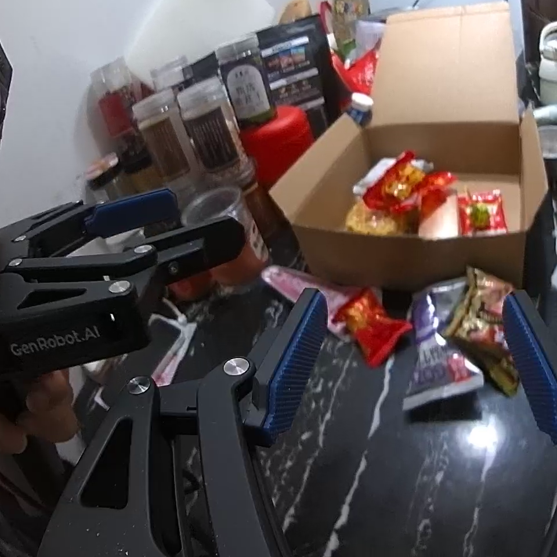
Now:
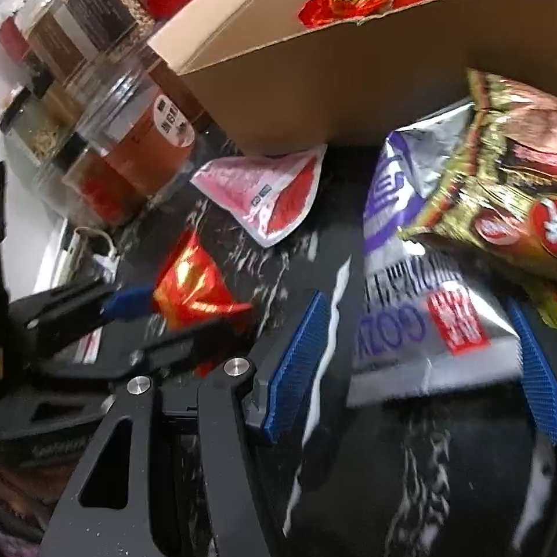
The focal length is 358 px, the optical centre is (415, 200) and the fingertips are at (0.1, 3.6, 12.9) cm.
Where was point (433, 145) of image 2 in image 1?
[447, 299]
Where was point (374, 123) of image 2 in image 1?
[410, 280]
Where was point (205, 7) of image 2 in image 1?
[301, 174]
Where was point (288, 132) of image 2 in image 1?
[356, 274]
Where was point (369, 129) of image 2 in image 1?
[407, 283]
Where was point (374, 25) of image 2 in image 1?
[417, 239]
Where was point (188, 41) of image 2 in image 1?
[293, 200]
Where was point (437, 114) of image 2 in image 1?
[448, 283]
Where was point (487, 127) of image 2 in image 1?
[474, 296]
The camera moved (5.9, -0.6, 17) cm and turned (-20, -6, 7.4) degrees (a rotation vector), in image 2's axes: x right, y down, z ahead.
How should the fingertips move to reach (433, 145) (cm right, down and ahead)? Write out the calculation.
In image 1: (447, 299)
Lens distortion: too large to triangulate
Depth by eye ≈ 14.0 cm
Right of the camera = (x - centre x) × depth / focal length = (433 - 415) × 14.0 / 358 = 0.7 cm
Down from the camera = (y - centre y) × depth / focal length = (145 - 200) × 14.0 / 358 = -2.2 cm
Offset = (right, down, depth) - fingertips = (0.7, -2.2, 14.0) - (0.1, 3.6, 12.9) = (0.6, -5.8, 1.1) cm
Would closing now pinch that exact spot? no
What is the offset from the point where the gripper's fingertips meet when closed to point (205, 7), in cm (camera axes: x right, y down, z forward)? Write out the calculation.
In image 1: (301, 174)
Lens distortion: too large to triangulate
Depth by eye ≈ 20.9 cm
Right of the camera ≈ -16.0 cm
Down from the camera ≈ -14.7 cm
Offset = (right, down, depth) - fingertips = (-16.0, -14.7, 20.9) - (0.1, 3.6, 12.9) = (-16.1, -18.3, 8.0) cm
Would closing now pinch that exact spot? no
